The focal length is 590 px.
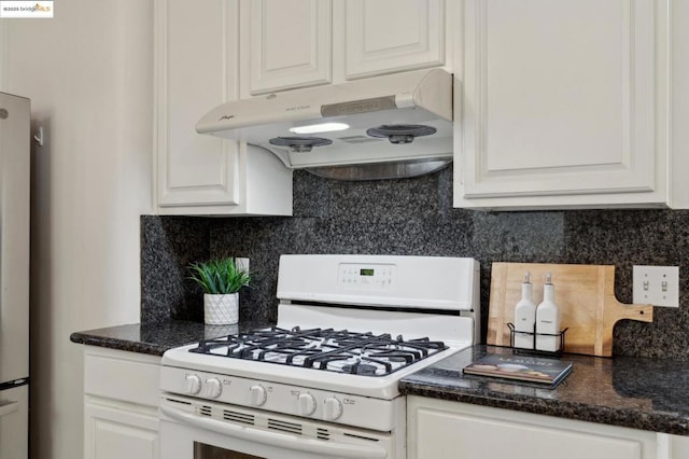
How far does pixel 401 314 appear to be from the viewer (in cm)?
202

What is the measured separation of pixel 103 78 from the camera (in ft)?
7.56

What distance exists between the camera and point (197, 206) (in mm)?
2254

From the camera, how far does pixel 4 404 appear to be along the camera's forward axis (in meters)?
2.25

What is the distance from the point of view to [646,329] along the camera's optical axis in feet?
5.68

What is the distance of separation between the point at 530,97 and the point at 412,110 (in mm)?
315

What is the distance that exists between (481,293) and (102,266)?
1.43m

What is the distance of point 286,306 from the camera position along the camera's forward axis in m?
2.27

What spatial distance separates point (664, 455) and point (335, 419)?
0.72 metres

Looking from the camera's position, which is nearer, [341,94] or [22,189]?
[341,94]

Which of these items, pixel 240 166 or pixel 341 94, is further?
pixel 240 166

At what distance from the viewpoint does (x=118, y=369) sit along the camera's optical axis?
79.5 inches

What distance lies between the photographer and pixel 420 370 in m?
1.53

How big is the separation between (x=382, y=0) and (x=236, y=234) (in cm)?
121

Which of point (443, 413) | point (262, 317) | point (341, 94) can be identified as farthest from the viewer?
point (262, 317)

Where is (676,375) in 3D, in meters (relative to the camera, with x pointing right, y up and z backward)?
(0.84, -0.37, -1.50)

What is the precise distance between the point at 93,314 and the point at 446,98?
1.58 meters

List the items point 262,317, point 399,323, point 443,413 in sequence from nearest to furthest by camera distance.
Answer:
point 443,413, point 399,323, point 262,317

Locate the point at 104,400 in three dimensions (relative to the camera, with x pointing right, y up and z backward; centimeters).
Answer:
(-84, -60, -207)

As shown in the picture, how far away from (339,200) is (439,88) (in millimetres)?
769

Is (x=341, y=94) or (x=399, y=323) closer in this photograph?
(x=341, y=94)

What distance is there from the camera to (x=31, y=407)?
8.20 feet

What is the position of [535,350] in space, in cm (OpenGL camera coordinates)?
(57, -36, -176)
